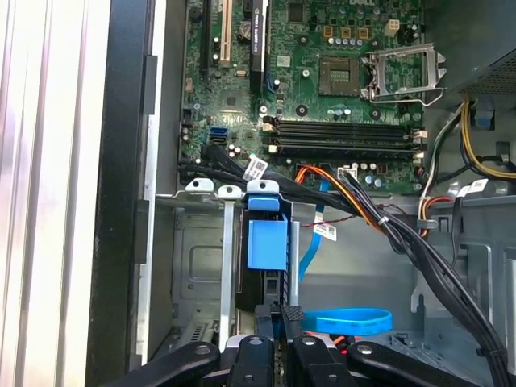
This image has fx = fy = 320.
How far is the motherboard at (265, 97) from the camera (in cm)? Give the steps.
Actual span ≈ 23.2 cm
Endpoints: (184, 97), (415, 97)
Span in the image = 415 - 184 = 231 px
Distance from the camera = focal length * actual span / span in the image = 320 * 23.2 / 231 = 32.1 cm
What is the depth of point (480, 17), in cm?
25.6
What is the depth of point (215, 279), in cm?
32.1
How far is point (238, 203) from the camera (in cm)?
17.7
